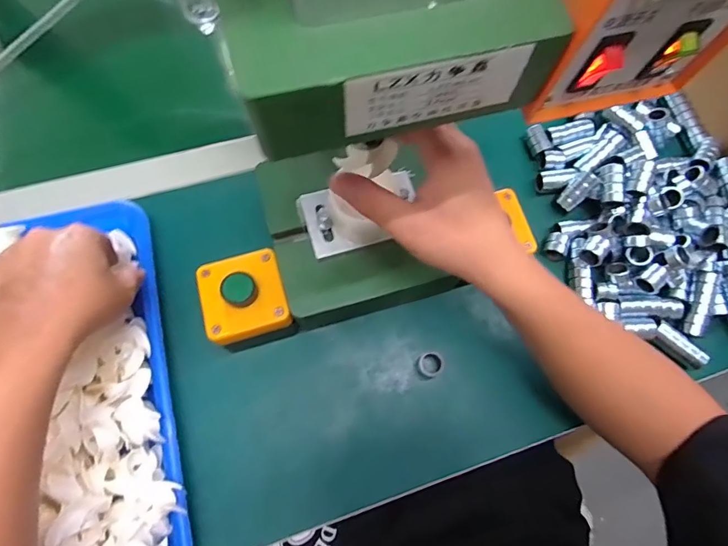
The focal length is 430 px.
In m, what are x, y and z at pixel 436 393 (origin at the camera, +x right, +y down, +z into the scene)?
(0.068, 0.113, 0.401)

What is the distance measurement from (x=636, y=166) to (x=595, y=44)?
1.051ft

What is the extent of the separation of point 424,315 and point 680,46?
28.8cm

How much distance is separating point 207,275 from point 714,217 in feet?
1.630

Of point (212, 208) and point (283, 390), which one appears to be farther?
point (212, 208)

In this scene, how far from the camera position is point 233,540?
364 mm

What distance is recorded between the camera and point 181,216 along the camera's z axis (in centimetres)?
47.3

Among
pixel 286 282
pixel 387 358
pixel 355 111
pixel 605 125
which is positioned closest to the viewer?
pixel 355 111

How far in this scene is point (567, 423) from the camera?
37.7 centimetres

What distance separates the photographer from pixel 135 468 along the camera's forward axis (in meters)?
0.353

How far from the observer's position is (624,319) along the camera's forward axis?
1.347 feet

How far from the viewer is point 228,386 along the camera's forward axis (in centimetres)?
40.1

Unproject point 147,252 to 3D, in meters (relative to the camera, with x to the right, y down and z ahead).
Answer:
(-0.198, -0.019, 0.407)

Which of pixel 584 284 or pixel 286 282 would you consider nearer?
pixel 286 282

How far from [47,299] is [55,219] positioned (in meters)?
0.192

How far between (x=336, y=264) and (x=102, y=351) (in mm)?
202

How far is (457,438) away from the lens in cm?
39.1

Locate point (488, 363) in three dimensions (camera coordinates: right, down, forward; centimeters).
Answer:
(11.8, 8.5, 40.3)

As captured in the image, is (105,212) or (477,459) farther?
(105,212)

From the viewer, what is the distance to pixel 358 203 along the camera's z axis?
0.886 feet

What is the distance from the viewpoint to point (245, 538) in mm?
366

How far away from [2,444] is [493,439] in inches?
13.72

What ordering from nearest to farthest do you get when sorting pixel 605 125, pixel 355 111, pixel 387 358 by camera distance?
1. pixel 355 111
2. pixel 387 358
3. pixel 605 125
